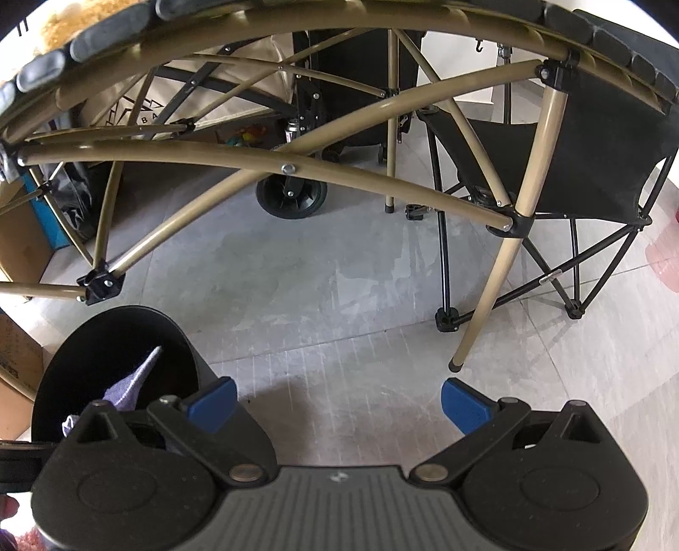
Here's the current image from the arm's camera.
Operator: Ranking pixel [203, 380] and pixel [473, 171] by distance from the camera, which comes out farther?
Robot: pixel [473, 171]
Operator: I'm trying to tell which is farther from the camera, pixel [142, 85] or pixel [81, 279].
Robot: pixel [142, 85]
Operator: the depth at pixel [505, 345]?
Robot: approx. 20.5 in
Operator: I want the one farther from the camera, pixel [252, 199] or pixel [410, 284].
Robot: pixel [252, 199]
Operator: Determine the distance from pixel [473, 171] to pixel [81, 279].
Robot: approx. 18.3 in
